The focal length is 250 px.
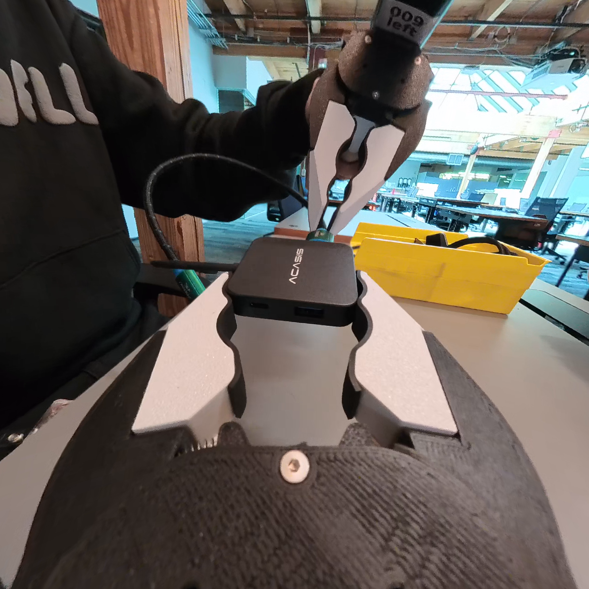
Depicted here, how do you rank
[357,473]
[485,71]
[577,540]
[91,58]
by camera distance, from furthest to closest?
[485,71] > [91,58] > [577,540] > [357,473]

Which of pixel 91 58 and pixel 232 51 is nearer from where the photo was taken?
pixel 91 58

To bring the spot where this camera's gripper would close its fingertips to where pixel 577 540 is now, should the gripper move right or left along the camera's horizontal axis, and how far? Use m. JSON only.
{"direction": "right", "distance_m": 0.167}

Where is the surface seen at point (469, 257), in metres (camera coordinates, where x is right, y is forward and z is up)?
(0.279, 0.394, 0.059)

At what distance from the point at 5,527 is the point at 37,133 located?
0.309 metres

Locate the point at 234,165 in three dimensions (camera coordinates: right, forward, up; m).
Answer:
(-0.080, 0.329, 0.172)

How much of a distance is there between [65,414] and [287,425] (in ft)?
0.563

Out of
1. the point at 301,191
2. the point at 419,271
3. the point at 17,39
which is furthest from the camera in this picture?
the point at 301,191

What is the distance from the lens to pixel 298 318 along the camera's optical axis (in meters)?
0.112

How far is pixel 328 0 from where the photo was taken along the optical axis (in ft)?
12.202

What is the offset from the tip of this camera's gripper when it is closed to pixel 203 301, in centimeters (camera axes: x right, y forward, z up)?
(-3.8, -4.8, -1.7)

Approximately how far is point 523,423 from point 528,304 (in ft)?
1.268

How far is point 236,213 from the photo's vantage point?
1.325 ft

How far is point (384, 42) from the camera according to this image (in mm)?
188

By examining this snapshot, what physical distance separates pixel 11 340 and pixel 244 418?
0.701 ft

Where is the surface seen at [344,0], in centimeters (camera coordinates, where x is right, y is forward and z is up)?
(74.7, 368.2, 438.2)

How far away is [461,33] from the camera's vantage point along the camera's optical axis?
155.37 inches

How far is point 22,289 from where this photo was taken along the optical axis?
0.723ft

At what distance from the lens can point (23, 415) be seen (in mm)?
239

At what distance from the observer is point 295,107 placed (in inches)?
10.85

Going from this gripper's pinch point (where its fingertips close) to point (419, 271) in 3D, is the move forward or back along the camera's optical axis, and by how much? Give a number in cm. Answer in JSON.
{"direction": "forward", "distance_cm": 27.1}

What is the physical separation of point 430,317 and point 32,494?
0.452 meters

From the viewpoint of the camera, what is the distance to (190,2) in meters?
3.185

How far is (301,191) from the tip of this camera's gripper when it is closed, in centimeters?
294.0

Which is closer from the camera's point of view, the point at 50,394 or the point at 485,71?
the point at 50,394

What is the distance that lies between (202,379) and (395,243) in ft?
1.317
